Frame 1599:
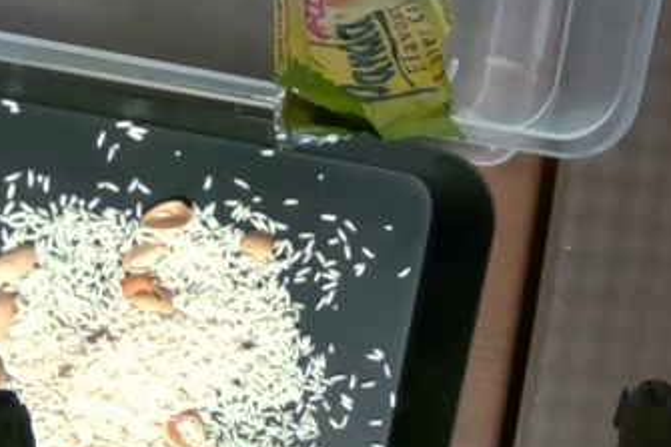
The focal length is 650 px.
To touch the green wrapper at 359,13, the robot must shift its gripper 1.2 cm to the right, 3.7 cm up and 11.5 cm forward.
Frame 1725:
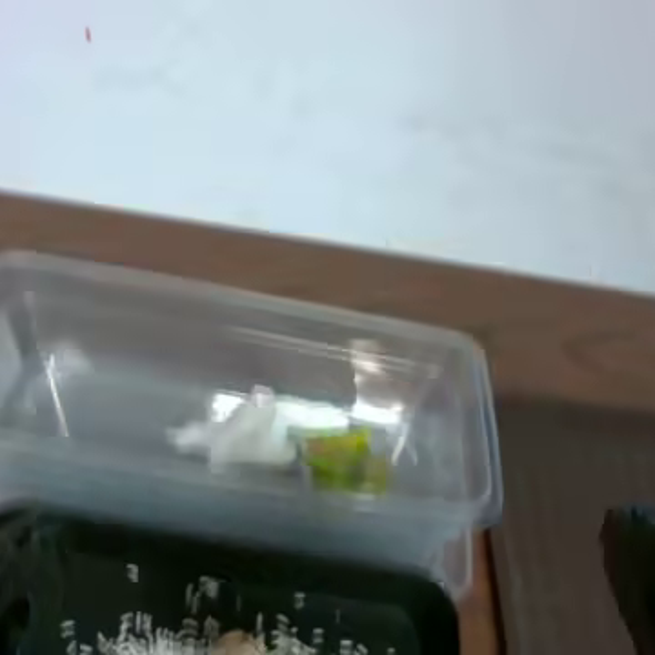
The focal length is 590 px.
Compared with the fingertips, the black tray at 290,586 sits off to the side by 2.4 cm to the left.
